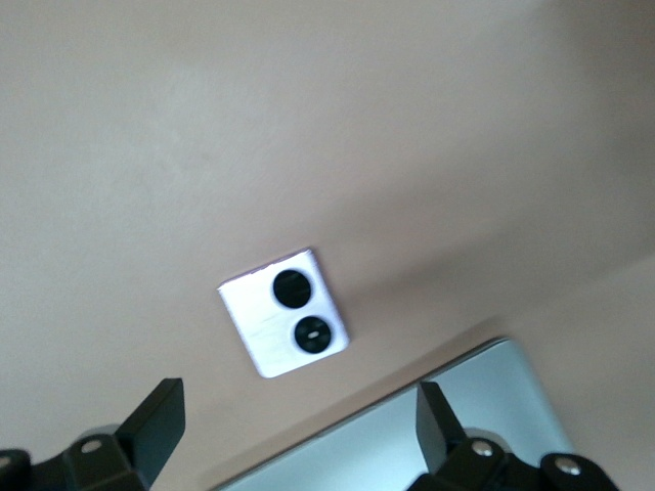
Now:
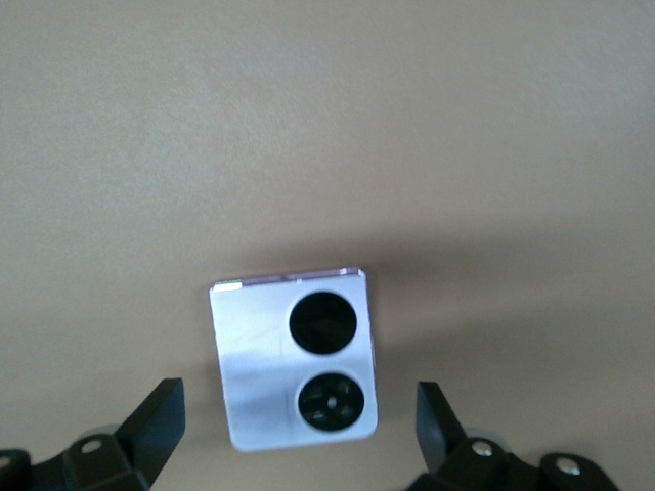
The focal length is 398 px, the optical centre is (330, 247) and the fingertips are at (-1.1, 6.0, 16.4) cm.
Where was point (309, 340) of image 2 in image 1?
[286, 300]
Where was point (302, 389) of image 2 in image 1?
[293, 331]
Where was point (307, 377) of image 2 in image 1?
[292, 323]
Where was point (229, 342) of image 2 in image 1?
[240, 316]
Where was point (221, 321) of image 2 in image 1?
[231, 304]
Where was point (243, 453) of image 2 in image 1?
[271, 380]
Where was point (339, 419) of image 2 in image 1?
[319, 342]
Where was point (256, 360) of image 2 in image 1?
[260, 322]
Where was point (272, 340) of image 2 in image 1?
[265, 307]
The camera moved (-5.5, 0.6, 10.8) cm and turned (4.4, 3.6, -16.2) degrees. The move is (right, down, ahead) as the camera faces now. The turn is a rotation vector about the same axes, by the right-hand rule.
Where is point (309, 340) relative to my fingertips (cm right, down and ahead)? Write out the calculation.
Same point in image 1: (286, 300)
Lens distortion: small
Without the rotation = (286, 300) rotated by (-4.4, -3.6, 16.2) degrees = (242, 313)
Shift in x = 242 − 309 = -67 px
Pixels from centre = 242 − 330 = -88 px
Depth = (focal length × move right − pixels from centre × move ahead) / shift = (398 × (-5.5) − (-88) × 10.8) / (-67) = (-2189 − (-950.4)) / (-67) = -1238.6 / (-67) = 18.5 cm
Right of the camera = (x − centre x) × depth / focal length = (309 − 330) × 18.5 / 398 = -1.0 cm
Down from the camera = (y − centre y) × depth / focal length = (340 − 247) × 18.5 / 398 = 4.3 cm
Offset = (right, down, depth) − fingertips = (-1.0, 4.3, 18.5) − (-1.1, 6.0, 16.4) = (0.1, -1.7, 2.1) cm
Between the fingers? no
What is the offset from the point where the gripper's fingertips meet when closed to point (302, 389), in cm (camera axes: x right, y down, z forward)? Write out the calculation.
Same point in image 1: (293, 331)
Lens distortion: small
Without the rotation = (293, 331) rotated by (-4.4, -3.6, 16.2) degrees = (240, 346)
Shift in x = 240 − 302 = -62 px
Pixels from centre = 240 − 330 = -90 px
Depth = (focal length × move right − pixels from centre × move ahead) / shift = (398 × (-5.5) − (-90) × 10.8) / (-62) = (-2189 − (-972)) / (-62) = -1217 / (-62) = 19.6 cm
Right of the camera = (x − centre x) × depth / focal length = (302 − 330) × 19.6 / 398 = -1.4 cm
Down from the camera = (y − centre y) × depth / focal length = (389 − 247) × 19.6 / 398 = 7.0 cm
Offset = (right, down, depth) − fingertips = (-1.4, 7.0, 19.6) − (-1.1, 6.0, 16.4) = (-0.3, 1.0, 3.2) cm
Between the fingers? no
